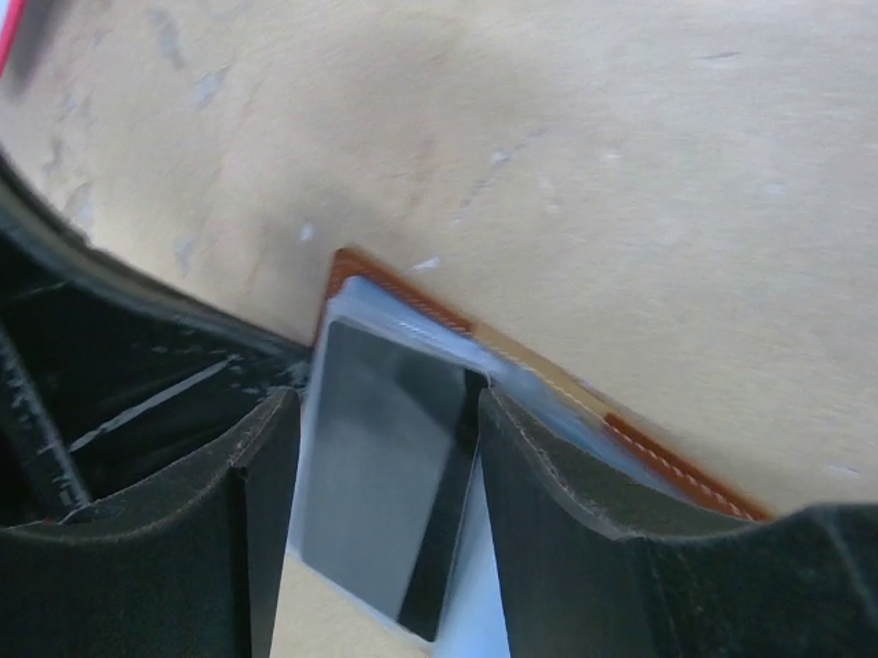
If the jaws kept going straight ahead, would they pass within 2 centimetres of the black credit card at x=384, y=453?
no
